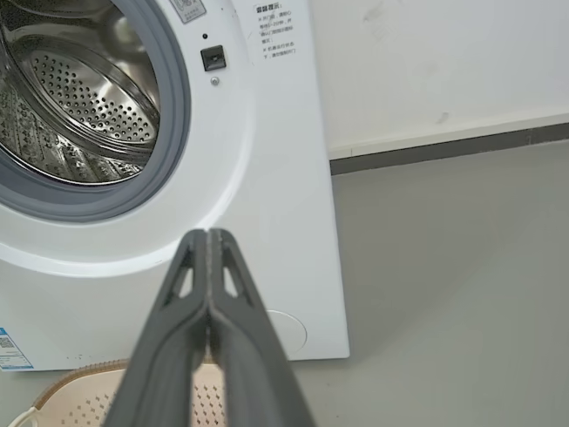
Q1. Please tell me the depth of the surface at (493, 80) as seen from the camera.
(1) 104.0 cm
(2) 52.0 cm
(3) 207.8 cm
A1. 1

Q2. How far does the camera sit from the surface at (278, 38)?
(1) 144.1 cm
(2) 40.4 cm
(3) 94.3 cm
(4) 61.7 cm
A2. 2

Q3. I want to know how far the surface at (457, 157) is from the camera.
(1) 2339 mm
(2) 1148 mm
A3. 2

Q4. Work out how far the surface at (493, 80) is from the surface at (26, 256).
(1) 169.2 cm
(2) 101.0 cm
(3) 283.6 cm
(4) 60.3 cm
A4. 2

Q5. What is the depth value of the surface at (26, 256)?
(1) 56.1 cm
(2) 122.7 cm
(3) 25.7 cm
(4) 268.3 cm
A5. 1

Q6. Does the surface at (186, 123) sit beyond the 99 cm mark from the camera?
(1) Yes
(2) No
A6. 2

